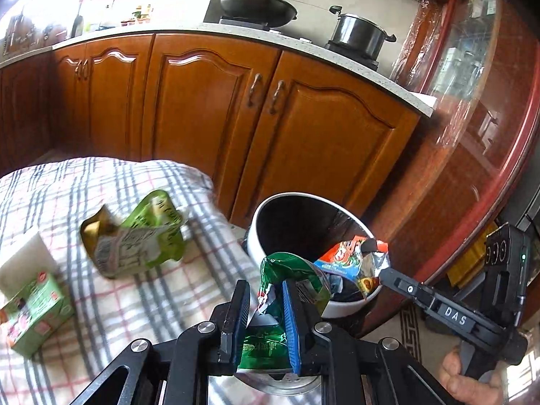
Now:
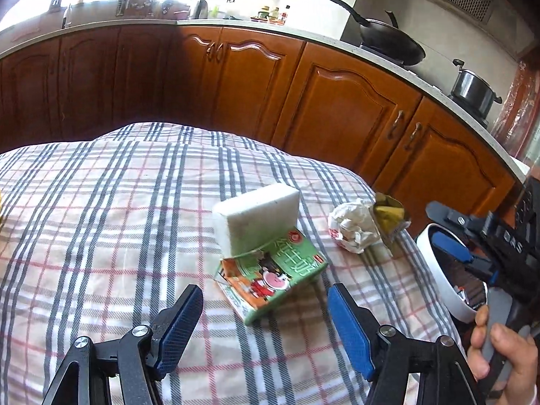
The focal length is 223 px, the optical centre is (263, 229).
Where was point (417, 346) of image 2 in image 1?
on the gripper
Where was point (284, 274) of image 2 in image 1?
[29, 316]
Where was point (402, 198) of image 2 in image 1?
[282, 166]
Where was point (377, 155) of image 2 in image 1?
[242, 129]
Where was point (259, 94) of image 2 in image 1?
[122, 101]
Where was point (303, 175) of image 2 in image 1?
[99, 192]
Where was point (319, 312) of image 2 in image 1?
[76, 346]
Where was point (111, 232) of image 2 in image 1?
out of view
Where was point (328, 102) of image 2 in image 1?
[182, 88]
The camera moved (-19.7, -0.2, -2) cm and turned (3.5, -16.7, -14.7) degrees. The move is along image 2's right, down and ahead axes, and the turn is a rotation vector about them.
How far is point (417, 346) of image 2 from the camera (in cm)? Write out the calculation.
Match in image 1: it moves with the camera, so can't triangulate
Estimated depth ≈ 6.2 cm
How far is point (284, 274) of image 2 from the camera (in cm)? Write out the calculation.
Match in image 1: (29, 316)
Lens distortion: too large to triangulate
Estimated depth ≈ 16.9 cm
